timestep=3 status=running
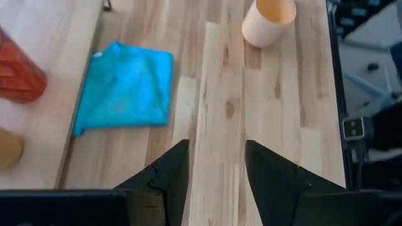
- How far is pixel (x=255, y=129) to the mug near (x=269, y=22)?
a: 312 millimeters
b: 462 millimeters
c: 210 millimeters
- c
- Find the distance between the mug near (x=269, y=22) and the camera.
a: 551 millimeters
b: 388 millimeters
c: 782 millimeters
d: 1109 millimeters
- b
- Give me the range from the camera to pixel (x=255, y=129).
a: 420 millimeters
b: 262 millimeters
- a
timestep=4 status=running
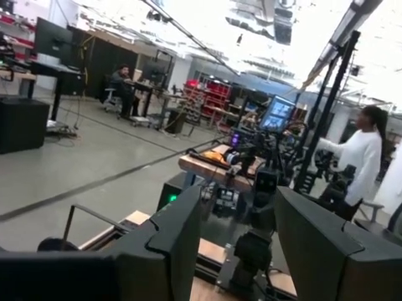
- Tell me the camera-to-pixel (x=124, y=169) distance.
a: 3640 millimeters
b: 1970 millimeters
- a
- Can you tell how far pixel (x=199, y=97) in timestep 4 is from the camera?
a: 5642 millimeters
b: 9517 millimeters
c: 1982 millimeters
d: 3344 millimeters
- a
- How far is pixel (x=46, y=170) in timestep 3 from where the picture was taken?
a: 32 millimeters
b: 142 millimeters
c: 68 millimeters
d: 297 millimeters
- d
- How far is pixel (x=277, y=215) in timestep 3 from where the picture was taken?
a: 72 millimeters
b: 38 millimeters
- a
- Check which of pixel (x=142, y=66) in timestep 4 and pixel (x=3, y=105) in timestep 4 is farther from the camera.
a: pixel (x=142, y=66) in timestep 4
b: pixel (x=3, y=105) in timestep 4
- a
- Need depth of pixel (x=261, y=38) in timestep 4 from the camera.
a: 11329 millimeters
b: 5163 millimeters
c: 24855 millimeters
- b
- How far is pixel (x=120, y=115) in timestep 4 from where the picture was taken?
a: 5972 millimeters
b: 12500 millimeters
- a
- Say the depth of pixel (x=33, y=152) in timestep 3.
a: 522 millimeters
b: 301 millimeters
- b
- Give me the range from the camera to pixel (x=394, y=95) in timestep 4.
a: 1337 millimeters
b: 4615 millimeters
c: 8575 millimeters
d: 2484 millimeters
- b
